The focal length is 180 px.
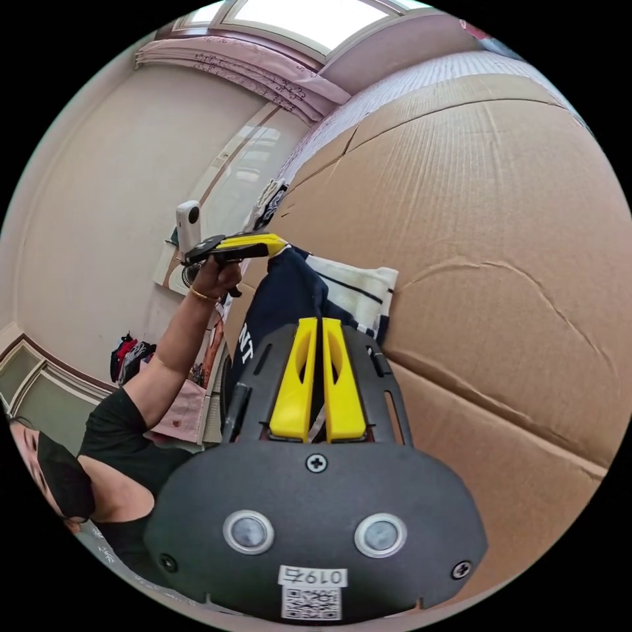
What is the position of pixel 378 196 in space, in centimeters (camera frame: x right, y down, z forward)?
(26.8, -56.8, 65.6)

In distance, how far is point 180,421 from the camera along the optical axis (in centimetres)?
354.3

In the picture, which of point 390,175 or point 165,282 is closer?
point 390,175

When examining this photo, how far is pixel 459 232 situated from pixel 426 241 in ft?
0.333

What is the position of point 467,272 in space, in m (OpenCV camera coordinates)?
(0.348, -0.126, 0.328)

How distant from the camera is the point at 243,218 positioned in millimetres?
3852

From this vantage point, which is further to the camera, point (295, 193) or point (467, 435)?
point (295, 193)

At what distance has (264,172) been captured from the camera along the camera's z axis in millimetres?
3729

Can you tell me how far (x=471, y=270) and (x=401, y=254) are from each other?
22.0cm

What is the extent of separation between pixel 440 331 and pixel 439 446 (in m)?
0.251

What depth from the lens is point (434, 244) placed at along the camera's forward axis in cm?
41.3

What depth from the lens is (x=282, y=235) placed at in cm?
158.8

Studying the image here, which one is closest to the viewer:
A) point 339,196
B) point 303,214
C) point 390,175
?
point 390,175

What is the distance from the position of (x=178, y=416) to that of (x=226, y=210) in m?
5.249

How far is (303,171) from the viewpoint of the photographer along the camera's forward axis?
81.04 inches

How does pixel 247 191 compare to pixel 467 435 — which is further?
pixel 247 191

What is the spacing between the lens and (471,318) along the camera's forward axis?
0.307m

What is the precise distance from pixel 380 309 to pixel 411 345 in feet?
0.398

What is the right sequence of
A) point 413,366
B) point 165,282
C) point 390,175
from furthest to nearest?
point 165,282 > point 390,175 > point 413,366

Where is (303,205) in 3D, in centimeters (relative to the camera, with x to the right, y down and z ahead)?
(-12.1, -110.7, 145.2)

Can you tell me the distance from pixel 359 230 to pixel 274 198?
8.915 ft

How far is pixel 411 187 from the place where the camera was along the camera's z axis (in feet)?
1.678

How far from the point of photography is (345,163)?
1.048 m
